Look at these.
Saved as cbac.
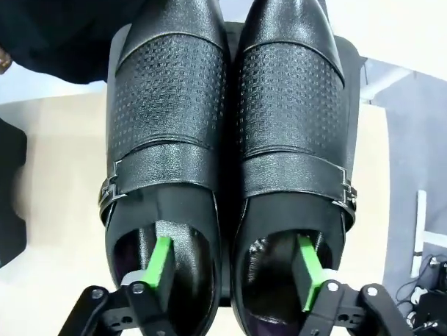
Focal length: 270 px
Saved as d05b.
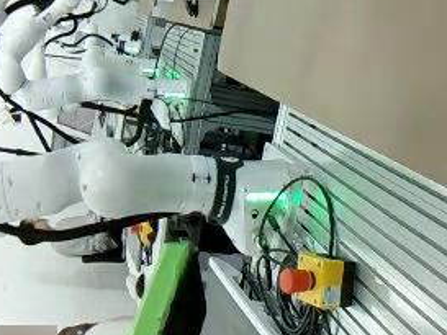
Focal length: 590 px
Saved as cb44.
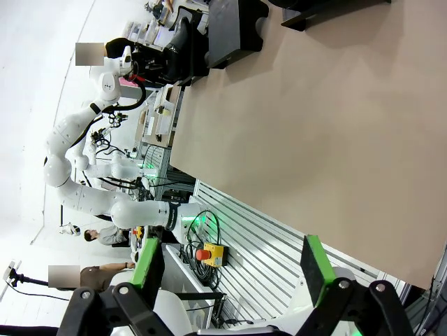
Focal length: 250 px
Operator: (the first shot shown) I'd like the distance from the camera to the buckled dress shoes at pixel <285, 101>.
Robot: 0.138 m.
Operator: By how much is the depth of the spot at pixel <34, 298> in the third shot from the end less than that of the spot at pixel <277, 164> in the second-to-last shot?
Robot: 0.868 m.
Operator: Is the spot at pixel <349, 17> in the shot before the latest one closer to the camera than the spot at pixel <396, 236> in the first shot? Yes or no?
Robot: Yes.
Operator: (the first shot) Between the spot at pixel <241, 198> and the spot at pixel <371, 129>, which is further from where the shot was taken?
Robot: The spot at pixel <371, 129>.
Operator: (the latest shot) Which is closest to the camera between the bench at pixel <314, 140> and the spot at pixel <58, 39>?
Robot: The bench at pixel <314, 140>.
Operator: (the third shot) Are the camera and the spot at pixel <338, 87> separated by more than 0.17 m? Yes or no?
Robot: Yes.
